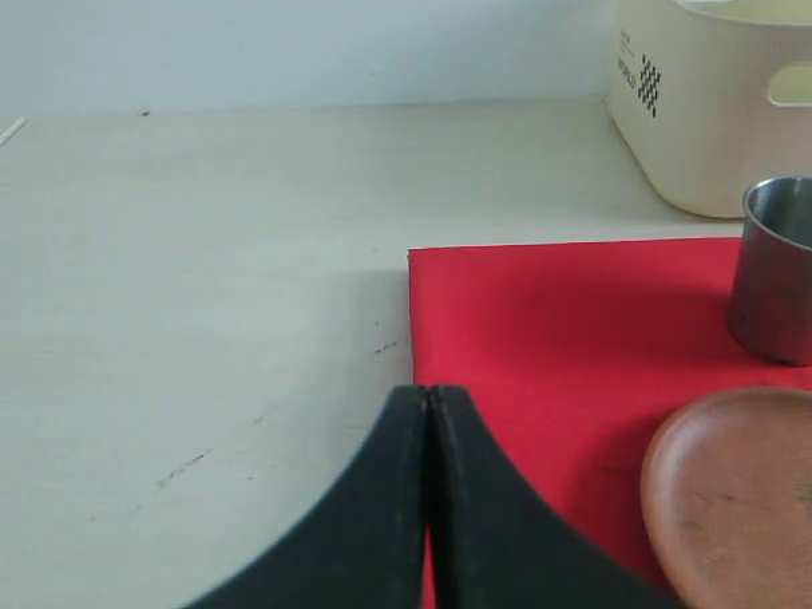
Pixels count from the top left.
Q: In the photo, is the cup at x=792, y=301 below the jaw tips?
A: No.
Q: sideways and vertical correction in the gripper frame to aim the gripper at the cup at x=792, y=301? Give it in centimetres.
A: In the gripper's own frame, pointing the fingers straight at the cup at x=792, y=301 calls for a shift of 17.7 cm to the right and 6.1 cm down.
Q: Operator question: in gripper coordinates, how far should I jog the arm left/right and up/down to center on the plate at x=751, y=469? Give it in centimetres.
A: The in-plane displacement from the gripper axis to the plate at x=751, y=469 amounts to 14.1 cm to the right and 11.7 cm down.
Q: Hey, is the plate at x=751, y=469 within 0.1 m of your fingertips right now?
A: no
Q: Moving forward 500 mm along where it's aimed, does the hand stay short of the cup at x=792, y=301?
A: no
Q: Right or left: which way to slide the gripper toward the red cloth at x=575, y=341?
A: From what I can see, right.
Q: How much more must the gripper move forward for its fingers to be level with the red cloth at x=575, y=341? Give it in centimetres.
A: 22.4 cm.
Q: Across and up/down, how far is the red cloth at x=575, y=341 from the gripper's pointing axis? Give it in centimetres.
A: Move the gripper 8.1 cm to the right and 9.9 cm down.
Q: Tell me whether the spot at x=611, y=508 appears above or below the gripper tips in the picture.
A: In the picture, the spot at x=611, y=508 is below the gripper tips.
